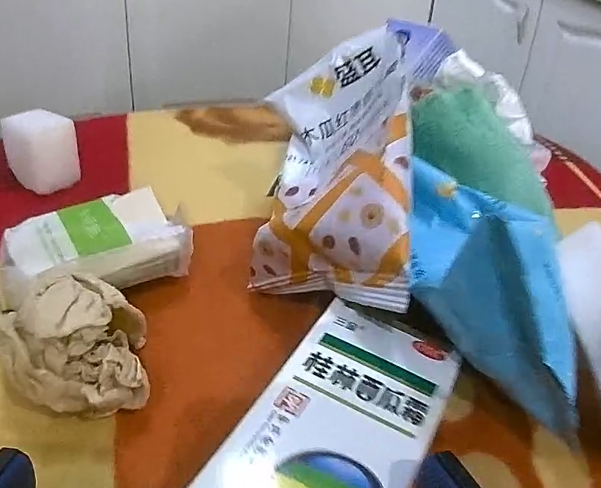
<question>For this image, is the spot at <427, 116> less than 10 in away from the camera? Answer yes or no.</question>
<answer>yes</answer>
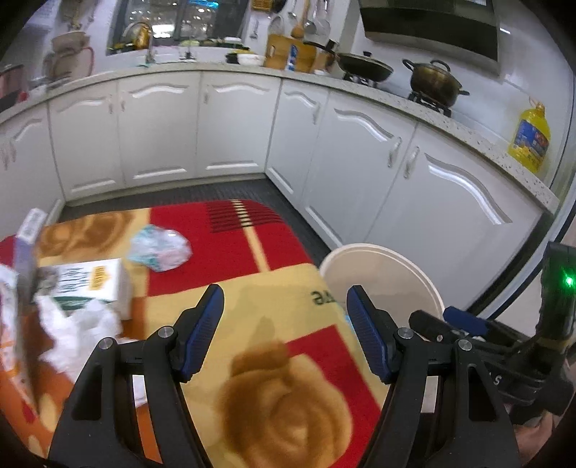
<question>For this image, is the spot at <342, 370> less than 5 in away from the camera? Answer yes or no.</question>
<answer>no</answer>
